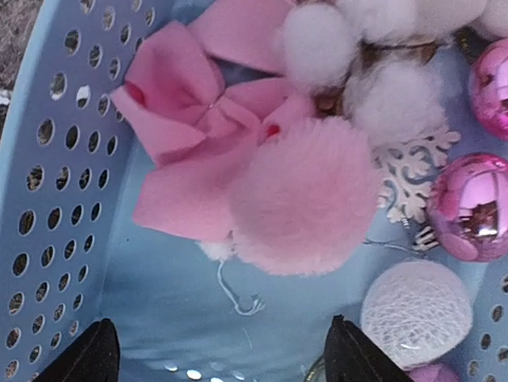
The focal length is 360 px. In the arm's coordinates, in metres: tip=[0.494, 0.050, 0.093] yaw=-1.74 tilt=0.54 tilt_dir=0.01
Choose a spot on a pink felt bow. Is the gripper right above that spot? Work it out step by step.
Pink felt bow: pixel (201, 130)
Spot straight below the gripper: (237, 283)
Error right in the picture ≈ -0.012 m
Error up in the picture ≈ 0.067 m
Picture right, in the arm's axes = (cos(yaw), sin(yaw)) = (cos(-1.74), sin(-1.74)) = (-0.168, -0.986)
Picture up, in the arm's axes = (-sin(yaw), cos(yaw)) = (0.986, -0.168)
Move = error right × picture right + error up × picture up = -0.012 × (-0.168, -0.986) + 0.067 × (0.986, -0.168) = (0.068, 0.001) m
Target = tip + move = (0.494, 0.050) + (0.068, 0.001) = (0.562, 0.051) m
Distance to move = √(0.068² + 0.001²) = 0.068 m
Lined up (within 0.02 m)? 0.068 ≥ 0.02, so no
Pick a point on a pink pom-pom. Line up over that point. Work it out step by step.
Pink pom-pom: pixel (304, 202)
Spot straight below the gripper: (237, 283)
Error right in the picture ≈ 0.026 m
Error up in the picture ≈ 0.039 m
Picture right, in the arm's axes = (cos(yaw), sin(yaw)) = (cos(-1.74), sin(-1.74)) = (-0.168, -0.986)
Picture up, in the arm's axes = (-sin(yaw), cos(yaw)) = (0.986, -0.168)
Move = error right × picture right + error up × picture up = 0.026 × (-0.168, -0.986) + 0.039 × (0.986, -0.168) = (0.034, -0.032) m
Target = tip + move = (0.494, 0.050) + (0.034, -0.032) = (0.528, 0.018) m
Distance to move = √(0.034² + (-0.032)²) = 0.047 m
Lined up before moving (within 0.02 m)? 0.047 ≥ 0.02, so no
